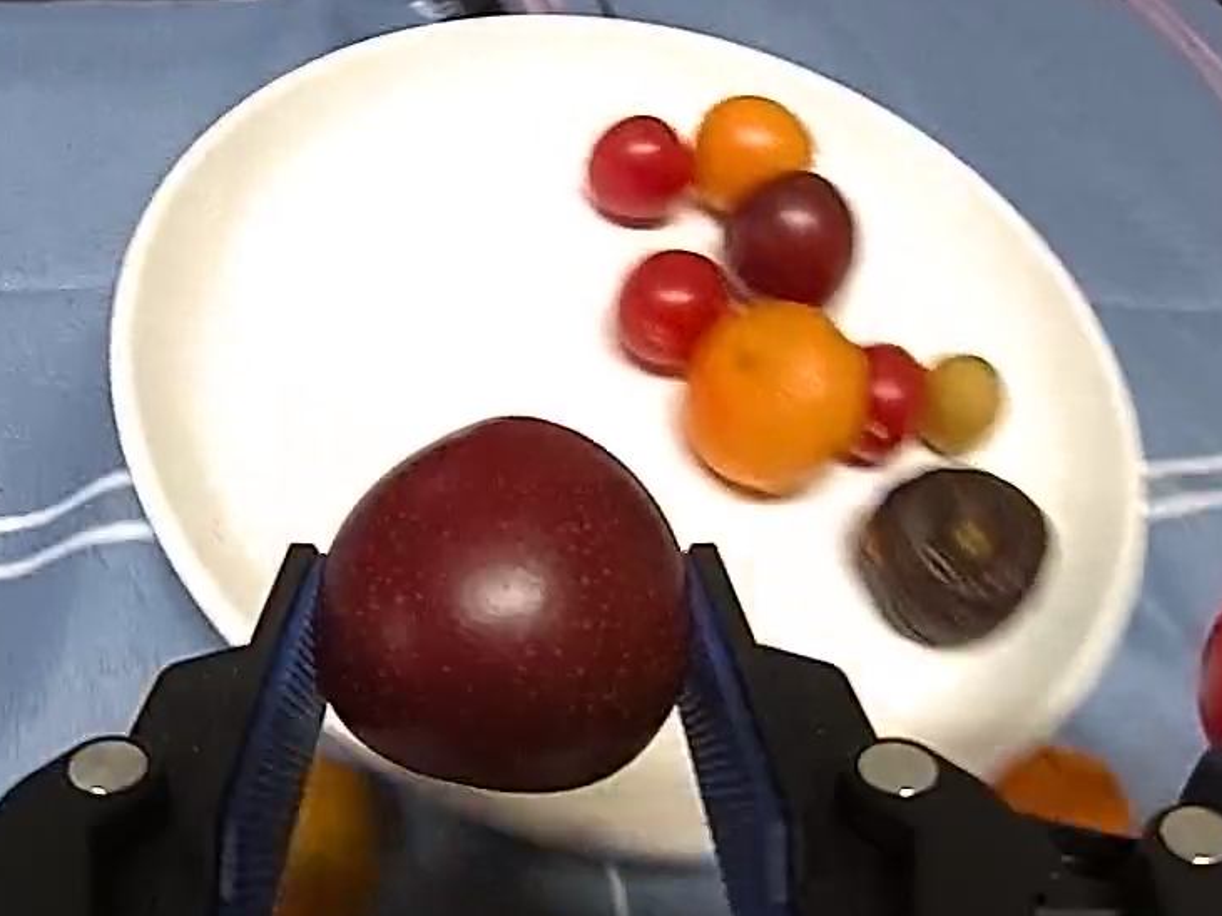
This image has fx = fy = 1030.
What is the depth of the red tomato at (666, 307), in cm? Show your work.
True size ≈ 3.0 cm
Endpoints: (632, 357), (702, 256)
Apparent size = √((702 − 632)² + (357 − 256)²) = 123 px
Depth = focal length × true size ÷ apparent size = 1030 × 3.0 ÷ 123 = 25.1 cm
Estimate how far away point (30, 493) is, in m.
0.224
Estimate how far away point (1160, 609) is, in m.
0.227
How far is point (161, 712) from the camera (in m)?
0.086
